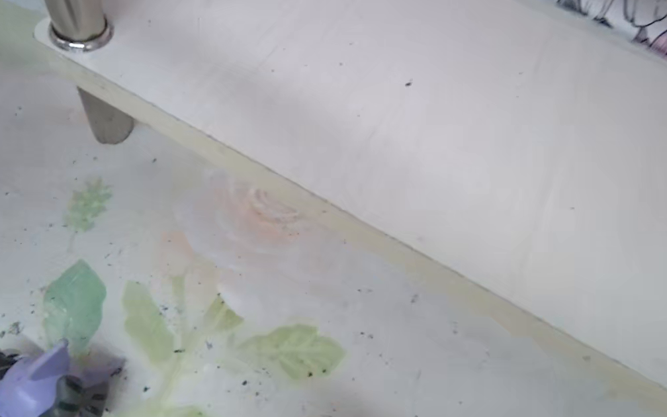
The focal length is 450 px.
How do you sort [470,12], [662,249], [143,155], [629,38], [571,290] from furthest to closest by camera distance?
[629,38], [470,12], [143,155], [662,249], [571,290]

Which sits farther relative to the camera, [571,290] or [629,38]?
[629,38]

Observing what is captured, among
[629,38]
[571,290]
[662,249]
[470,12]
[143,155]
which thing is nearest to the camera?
[571,290]

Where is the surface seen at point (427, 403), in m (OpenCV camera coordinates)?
(0.047, 0.094, 0.224)

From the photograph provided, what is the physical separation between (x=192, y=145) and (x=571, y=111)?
202 mm

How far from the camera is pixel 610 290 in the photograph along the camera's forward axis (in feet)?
0.66

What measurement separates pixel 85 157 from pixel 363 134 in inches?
6.72

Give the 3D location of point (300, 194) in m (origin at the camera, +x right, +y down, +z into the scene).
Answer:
(-0.016, -0.004, 0.203)

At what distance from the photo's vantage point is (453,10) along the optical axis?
0.967 ft

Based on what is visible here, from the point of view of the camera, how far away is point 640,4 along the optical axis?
46.1cm

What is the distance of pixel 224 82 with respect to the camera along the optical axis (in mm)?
226

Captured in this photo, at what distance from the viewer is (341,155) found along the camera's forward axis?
0.701 ft

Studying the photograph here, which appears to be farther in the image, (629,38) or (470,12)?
(629,38)

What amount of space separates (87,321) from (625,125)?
30.1cm

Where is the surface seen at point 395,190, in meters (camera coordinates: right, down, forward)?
(0.027, -0.006, 0.209)

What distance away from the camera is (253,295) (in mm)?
236

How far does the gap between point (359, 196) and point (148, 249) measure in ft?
0.40

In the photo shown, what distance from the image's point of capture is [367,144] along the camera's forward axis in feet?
0.73

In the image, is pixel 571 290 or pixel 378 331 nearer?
pixel 571 290

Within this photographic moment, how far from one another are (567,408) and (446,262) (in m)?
0.12

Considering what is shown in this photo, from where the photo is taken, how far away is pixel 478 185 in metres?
0.22

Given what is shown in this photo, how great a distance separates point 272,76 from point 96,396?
0.17m

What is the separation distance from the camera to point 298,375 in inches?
8.57
